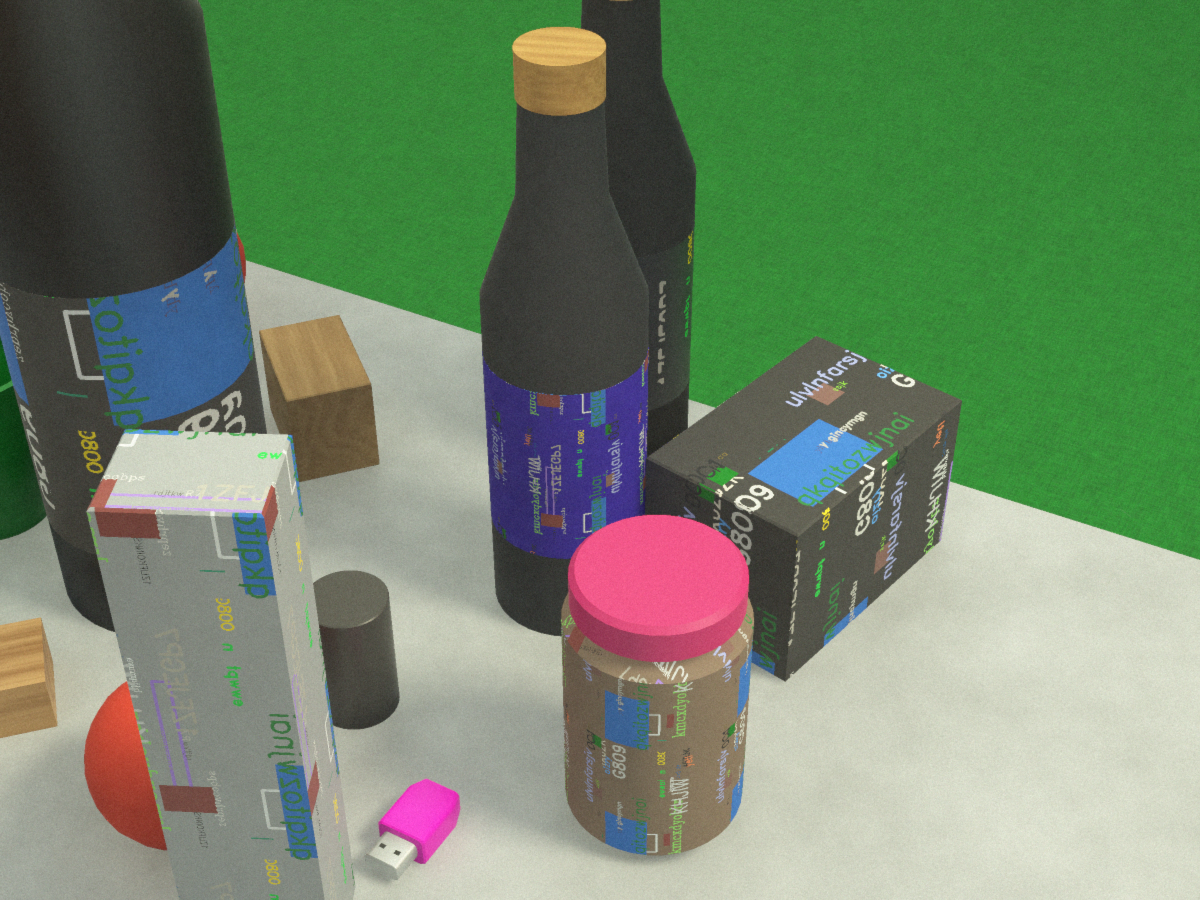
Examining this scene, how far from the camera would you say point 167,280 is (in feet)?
1.911

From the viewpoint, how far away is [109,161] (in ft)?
1.799

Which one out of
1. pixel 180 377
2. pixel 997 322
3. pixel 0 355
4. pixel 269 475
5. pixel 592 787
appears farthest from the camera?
pixel 997 322

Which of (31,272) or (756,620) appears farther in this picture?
(756,620)

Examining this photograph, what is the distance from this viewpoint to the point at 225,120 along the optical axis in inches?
100.76

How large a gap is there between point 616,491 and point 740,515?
1.85 inches

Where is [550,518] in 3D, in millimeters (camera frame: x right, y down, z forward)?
(-18, 25, 633)

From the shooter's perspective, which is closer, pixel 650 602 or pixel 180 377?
pixel 650 602

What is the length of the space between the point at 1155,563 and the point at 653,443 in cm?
21.1

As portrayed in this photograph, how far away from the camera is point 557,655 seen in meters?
0.660

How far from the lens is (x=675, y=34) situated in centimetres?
279.8

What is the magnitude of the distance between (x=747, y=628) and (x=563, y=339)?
11.8 cm

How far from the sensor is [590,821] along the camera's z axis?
0.579 metres

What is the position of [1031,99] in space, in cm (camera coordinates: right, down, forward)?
(65.2, -53.0, 260.4)

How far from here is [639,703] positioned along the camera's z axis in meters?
0.533

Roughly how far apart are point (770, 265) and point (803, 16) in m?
0.799

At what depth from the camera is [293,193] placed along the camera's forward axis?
2.381 m
